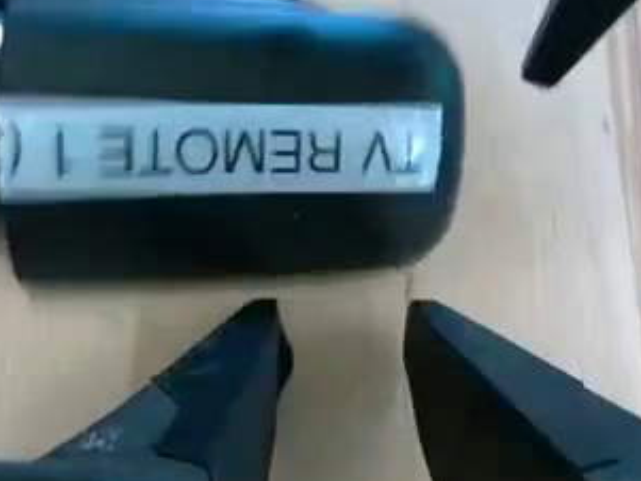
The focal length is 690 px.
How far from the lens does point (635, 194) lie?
0.131 meters

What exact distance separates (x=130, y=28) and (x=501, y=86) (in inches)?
2.86

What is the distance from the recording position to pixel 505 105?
130 millimetres

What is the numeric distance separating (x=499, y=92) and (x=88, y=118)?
0.259ft

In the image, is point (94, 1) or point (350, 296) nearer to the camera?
point (94, 1)

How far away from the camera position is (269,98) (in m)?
0.088

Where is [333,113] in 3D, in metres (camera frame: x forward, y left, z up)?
(0.090, -0.001, 0.017)

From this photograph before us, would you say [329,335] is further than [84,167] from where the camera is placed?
Yes

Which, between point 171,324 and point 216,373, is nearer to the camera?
point 216,373

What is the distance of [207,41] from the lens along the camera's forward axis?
89 millimetres

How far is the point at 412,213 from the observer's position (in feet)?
0.319

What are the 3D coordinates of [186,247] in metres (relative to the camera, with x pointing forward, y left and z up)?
(0.092, 0.018, -0.001)

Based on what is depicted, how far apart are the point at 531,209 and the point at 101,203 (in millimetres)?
76

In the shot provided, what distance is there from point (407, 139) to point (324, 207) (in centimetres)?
1.4

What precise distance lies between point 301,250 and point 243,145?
1.8cm

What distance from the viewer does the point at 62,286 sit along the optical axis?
100 millimetres

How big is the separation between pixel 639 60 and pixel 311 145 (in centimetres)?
8.4

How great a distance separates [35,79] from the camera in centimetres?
8.2

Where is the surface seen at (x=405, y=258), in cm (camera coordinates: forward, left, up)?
(10.4, -1.2, -0.3)

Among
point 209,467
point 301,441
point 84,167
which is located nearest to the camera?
point 209,467

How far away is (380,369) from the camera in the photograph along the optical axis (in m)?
0.111

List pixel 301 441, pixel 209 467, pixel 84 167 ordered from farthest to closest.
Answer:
pixel 301 441
pixel 84 167
pixel 209 467

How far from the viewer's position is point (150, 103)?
0.278 ft
